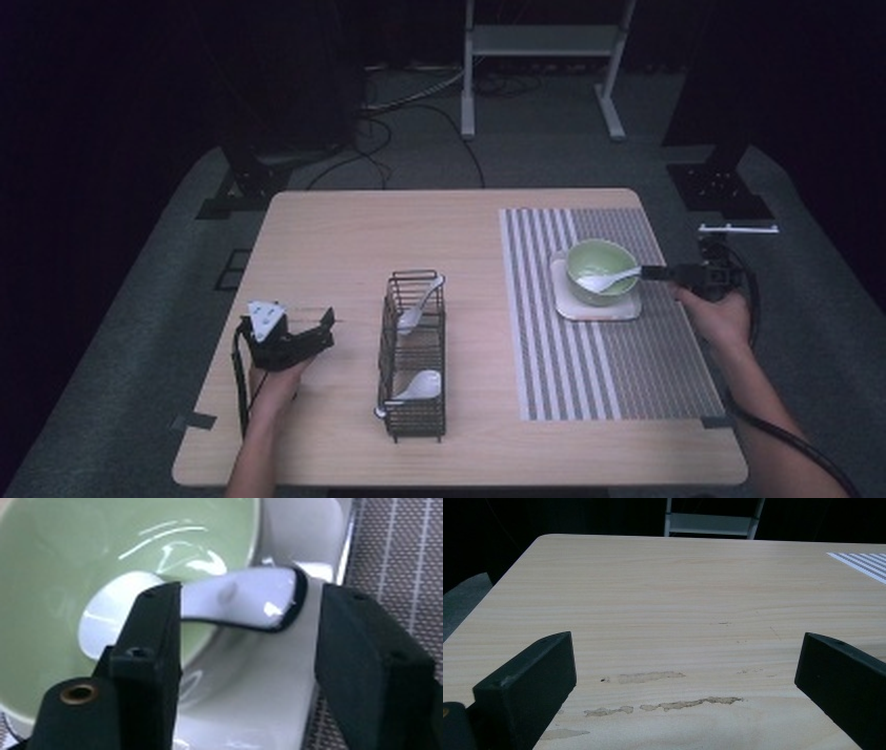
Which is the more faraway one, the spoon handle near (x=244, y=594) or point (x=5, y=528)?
Point (x=5, y=528) is further away.
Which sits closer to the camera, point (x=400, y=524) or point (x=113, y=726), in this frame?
I'd say point (x=113, y=726).
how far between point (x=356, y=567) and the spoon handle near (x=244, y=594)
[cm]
Roughly 9.1 centimetres.
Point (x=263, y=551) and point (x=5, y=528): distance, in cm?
My estimate is 11.7 centimetres.
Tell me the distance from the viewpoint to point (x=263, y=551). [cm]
Close to 13.1 centimetres.
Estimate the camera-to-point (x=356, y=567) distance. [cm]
18.6 centimetres or so.
